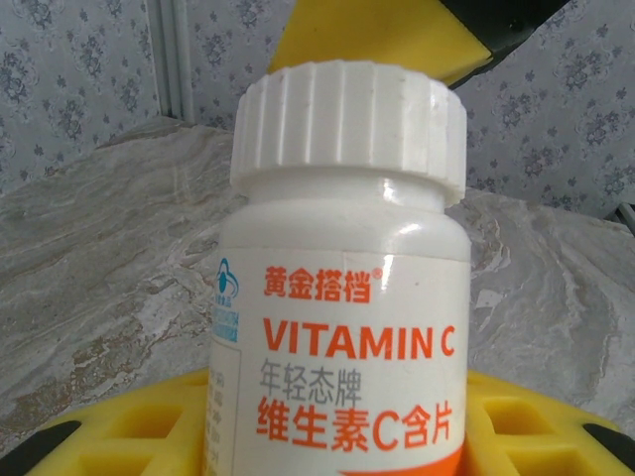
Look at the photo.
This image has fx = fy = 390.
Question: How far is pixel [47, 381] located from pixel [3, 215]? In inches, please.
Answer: 8.5 inches

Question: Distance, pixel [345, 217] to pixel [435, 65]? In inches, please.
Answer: 2.9 inches

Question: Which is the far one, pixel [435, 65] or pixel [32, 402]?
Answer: Pixel [32, 402]

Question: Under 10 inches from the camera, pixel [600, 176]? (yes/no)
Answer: No

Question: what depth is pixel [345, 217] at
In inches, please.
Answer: 2.0 inches

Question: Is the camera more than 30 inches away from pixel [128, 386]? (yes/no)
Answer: No

